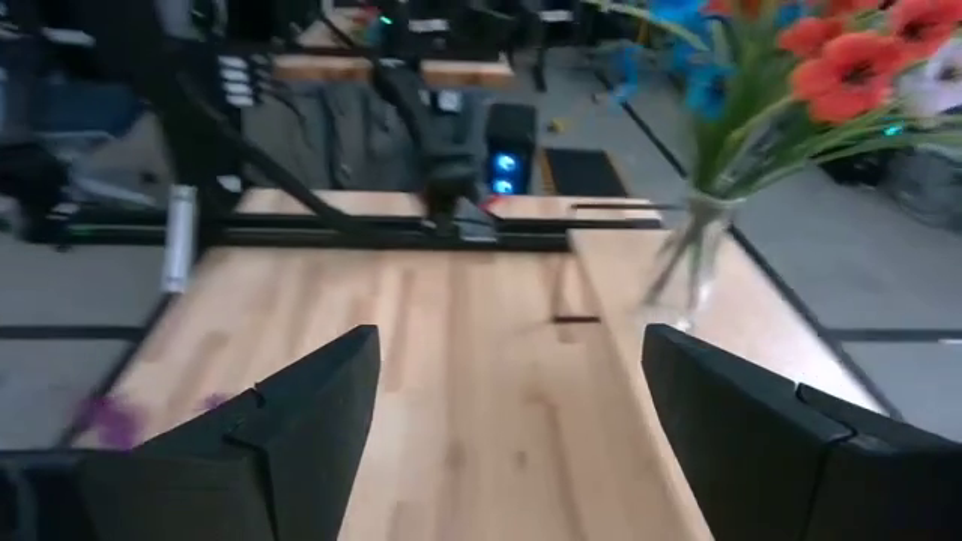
what sideways move puts the gripper in line with the vase? Round it. Write numbers in words.
seventeen centimetres to the right
From the fingertips, how far forward (along the gripper axis) is the vase? Round it. Write numbers in words.
thirty centimetres
